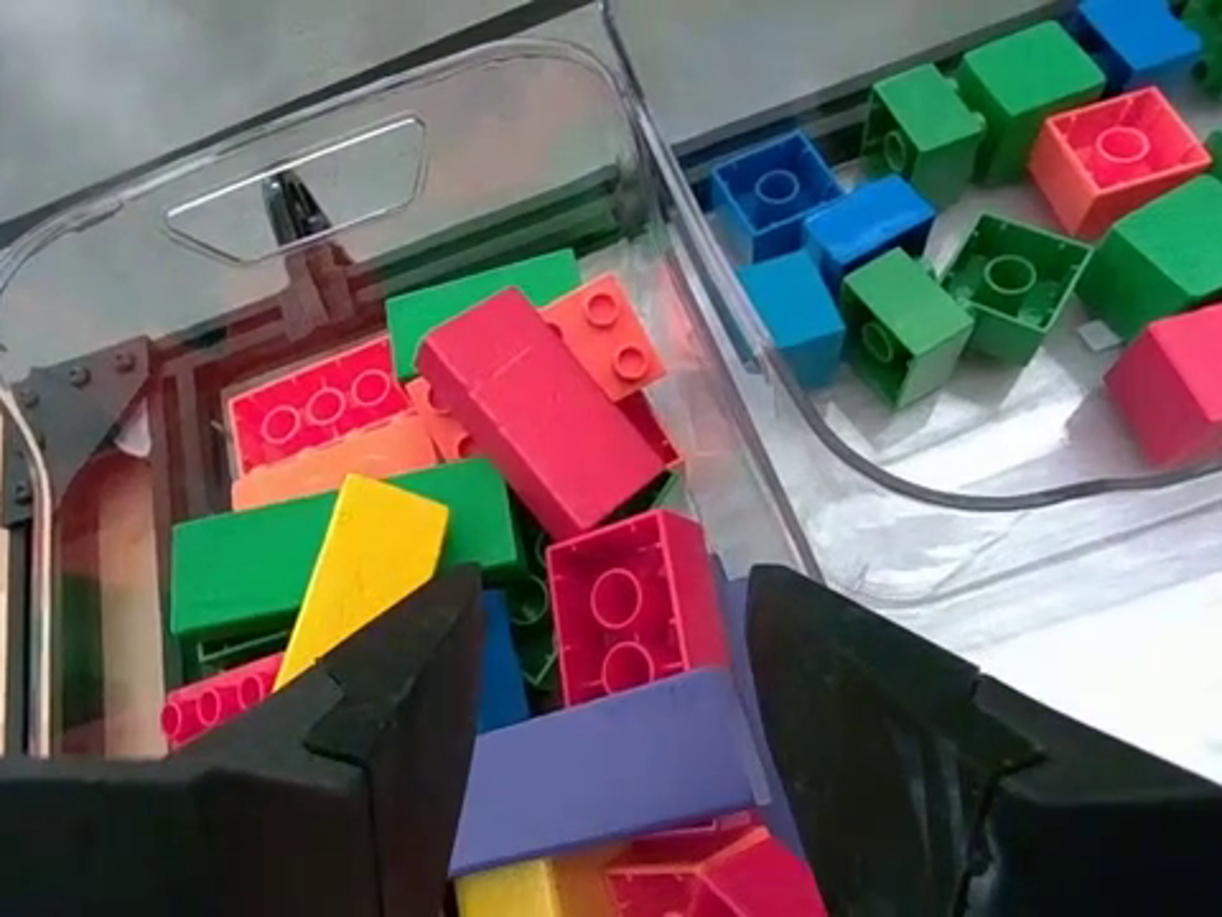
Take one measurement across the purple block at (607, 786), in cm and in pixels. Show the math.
Actual size: about 2.3 cm
Edge pixels: (592, 704), (617, 836)
Size in the image = sqrt((617 - 592)^2 + (836 - 704)^2) = 134 px
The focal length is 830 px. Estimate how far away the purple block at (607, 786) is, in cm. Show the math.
Depth = focal length * actual size / size in the image = 830 * 2.3 / 134 = 14.2 cm
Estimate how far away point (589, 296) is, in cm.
22.3
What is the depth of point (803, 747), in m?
0.09
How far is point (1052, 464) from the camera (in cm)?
23.6
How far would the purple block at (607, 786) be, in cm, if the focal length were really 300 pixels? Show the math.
Depth = focal length * actual size / size in the image = 300 * 2.3 / 134 = 5.1 cm
